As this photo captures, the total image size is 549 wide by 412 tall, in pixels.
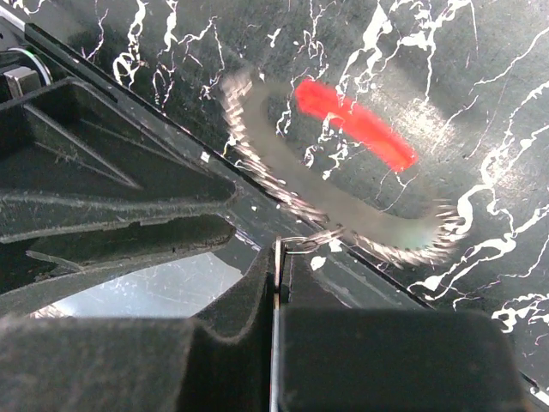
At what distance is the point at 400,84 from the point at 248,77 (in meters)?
0.133

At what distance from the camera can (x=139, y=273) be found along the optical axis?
21.75 inches

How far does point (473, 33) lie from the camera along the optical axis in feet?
0.808

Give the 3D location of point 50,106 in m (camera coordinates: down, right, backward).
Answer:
(-0.036, -0.081, -0.141)

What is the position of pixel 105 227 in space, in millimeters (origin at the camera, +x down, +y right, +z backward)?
(7, -57, -130)

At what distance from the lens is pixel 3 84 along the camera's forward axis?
145mm

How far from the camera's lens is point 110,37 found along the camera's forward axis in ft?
1.238

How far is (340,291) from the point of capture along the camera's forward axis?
409mm

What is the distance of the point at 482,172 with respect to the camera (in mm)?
286

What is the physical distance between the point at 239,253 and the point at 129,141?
1.000 ft

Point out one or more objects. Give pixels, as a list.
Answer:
- keyring (341, 210)

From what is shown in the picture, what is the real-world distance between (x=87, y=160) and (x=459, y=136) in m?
0.258

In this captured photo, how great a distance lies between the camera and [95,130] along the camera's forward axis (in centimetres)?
15.1

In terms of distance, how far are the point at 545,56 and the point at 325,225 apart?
0.742 ft

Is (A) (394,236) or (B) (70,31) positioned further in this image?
(B) (70,31)

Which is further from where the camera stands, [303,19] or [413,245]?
[413,245]

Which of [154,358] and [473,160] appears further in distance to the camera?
[473,160]

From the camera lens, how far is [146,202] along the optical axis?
0.423ft
